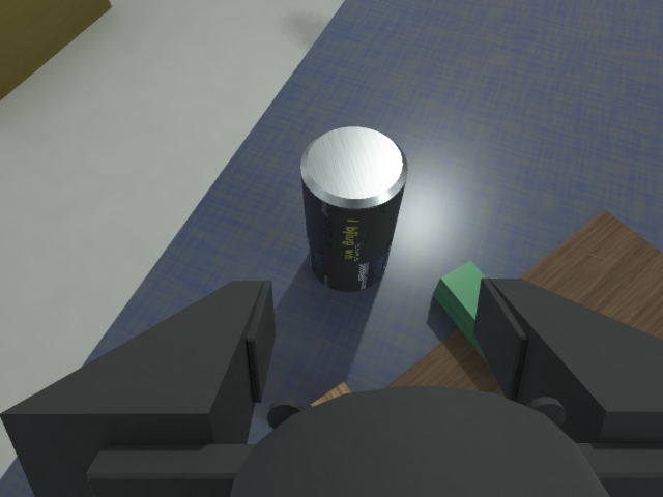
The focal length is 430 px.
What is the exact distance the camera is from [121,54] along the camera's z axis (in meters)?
1.610

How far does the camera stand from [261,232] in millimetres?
378

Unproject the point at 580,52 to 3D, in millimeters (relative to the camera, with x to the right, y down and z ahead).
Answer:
(296, -233, 508)

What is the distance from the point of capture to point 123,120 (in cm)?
143.0

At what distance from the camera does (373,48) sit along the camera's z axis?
513 millimetres

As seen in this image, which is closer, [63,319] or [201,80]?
[63,319]

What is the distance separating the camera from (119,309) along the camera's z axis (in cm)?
108.4

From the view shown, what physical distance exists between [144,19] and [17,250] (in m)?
1.088

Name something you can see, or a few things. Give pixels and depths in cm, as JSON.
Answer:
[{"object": "can", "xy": [351, 205], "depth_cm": 24.6}]

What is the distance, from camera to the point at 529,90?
474mm

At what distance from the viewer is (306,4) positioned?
5.830ft

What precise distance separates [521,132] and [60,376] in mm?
1082

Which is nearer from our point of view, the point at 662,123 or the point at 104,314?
the point at 662,123

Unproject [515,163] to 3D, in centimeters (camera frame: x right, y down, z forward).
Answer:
(18.0, -8.4, 41.9)

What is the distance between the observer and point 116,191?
4.190 feet

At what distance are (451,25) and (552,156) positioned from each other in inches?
9.08

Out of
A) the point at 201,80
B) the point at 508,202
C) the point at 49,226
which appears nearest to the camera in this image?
the point at 508,202

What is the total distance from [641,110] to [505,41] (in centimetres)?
17.0
